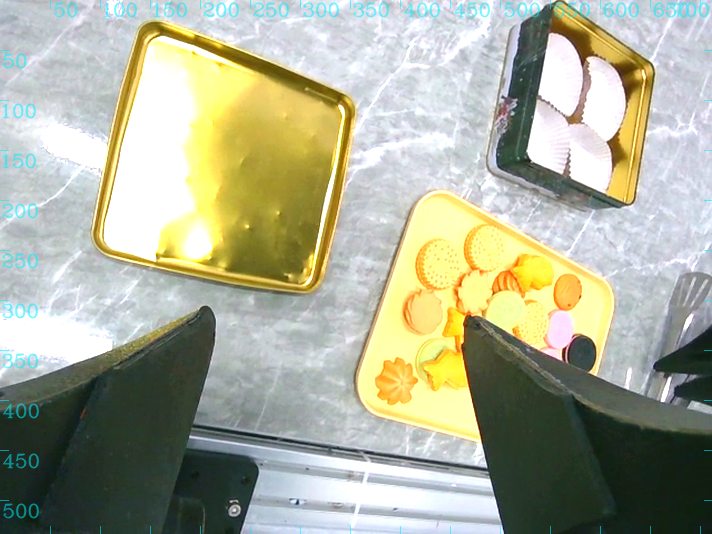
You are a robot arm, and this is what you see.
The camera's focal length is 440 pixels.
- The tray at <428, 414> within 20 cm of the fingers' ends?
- no
